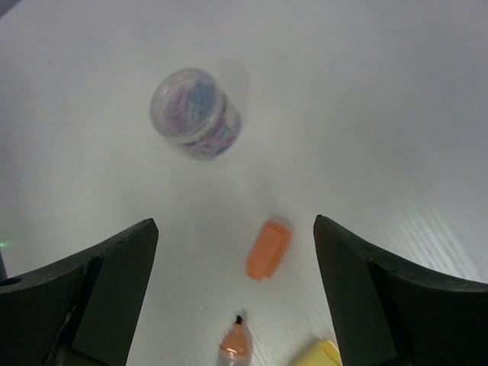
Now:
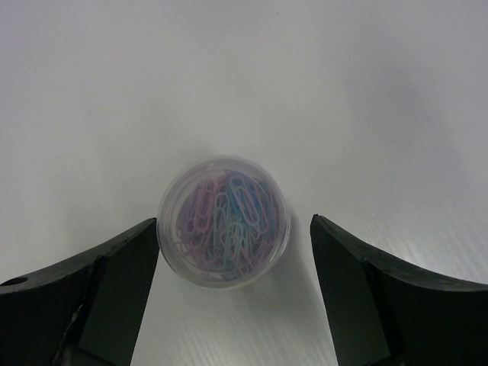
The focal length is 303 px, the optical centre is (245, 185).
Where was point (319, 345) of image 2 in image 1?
[252, 180]
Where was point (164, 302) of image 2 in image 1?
[160, 169]
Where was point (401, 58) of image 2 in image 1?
out of view
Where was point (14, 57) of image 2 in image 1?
[62, 40]
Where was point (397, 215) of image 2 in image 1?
[299, 96]
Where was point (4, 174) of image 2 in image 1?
[63, 112]
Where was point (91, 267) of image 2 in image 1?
on the gripper
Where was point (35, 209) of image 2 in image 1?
[82, 129]
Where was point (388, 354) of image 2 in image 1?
on the gripper
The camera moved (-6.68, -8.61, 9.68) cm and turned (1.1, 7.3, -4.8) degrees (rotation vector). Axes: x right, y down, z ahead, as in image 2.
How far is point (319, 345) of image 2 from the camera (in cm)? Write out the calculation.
Same point in image 1: (252, 180)
Lens distortion: small
Corrected for the turn = (252, 180) rotated by (-1.1, -7.3, 4.8) degrees = (213, 185)
Shift in y = 185 - 345 = -160 px
Pixels from centre = 185 - 185 = 0 px
Depth = (focal length · move down - pixels from centre · move ahead) / shift = (303 · (-8.61) - 0 · 9.68) / (-160) = (-2608.83 - 0) / (-160) = -2608.83 / (-160) = 16.3 cm
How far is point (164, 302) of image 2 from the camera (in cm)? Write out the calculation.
Same point in image 1: (160, 169)
Lens distortion: small
Corrected for the turn = (160, 169) rotated by (-1.1, -7.3, 4.8) degrees = (118, 165)
Shift in y = 165 - 302 = -137 px
Pixels from centre = 165 - 185 = -20 px
Depth = (focal length · move down - pixels from centre · move ahead) / shift = (303 · (-8.61) - (-20) · 9.68) / (-137) = (-2608.83 - (-193.6)) / (-137) = -2415.23 / (-137) = 17.6 cm
